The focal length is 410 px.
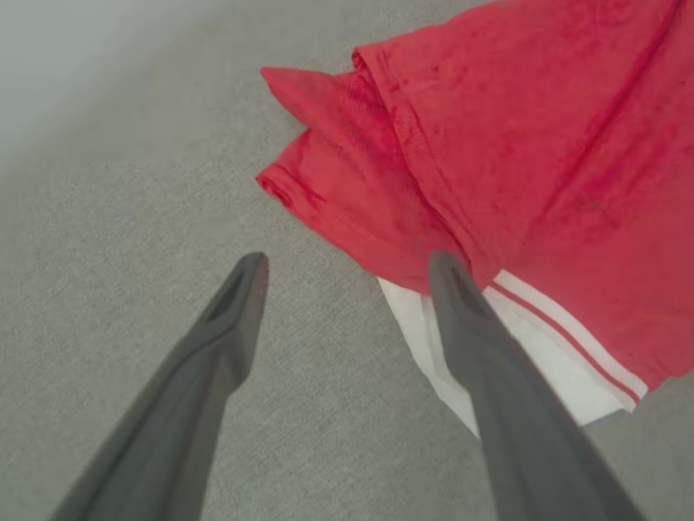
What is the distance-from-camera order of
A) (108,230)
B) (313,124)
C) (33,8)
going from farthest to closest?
(33,8) > (108,230) > (313,124)

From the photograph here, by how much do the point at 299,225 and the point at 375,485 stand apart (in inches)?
6.31

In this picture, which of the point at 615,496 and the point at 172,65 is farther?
the point at 172,65

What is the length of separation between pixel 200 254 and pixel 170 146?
9.9 centimetres

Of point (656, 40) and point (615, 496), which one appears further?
point (656, 40)

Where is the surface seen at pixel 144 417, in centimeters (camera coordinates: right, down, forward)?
(-3.2, 2.5, 6.6)

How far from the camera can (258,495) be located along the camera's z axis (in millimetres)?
241

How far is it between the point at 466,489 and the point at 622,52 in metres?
0.272

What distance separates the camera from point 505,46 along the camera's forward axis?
246mm

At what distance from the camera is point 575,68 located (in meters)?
0.239

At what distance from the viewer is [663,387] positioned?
0.213 meters

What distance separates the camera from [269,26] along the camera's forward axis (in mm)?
327

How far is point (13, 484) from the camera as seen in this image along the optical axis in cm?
28.1

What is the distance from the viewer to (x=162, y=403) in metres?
0.068

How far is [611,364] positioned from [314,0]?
0.336 meters

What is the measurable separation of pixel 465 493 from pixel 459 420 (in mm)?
38

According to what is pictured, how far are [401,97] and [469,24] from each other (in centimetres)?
7.0

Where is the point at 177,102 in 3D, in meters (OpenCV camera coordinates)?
(-0.140, -0.131, 0.332)

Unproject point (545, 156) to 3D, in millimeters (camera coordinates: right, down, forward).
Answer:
(116, -61, 230)

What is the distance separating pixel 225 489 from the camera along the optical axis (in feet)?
0.805

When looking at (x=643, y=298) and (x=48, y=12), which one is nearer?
(x=643, y=298)

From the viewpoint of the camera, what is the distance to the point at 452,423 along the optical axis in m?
0.228

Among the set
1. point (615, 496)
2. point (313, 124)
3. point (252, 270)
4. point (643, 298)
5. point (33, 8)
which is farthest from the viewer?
point (33, 8)
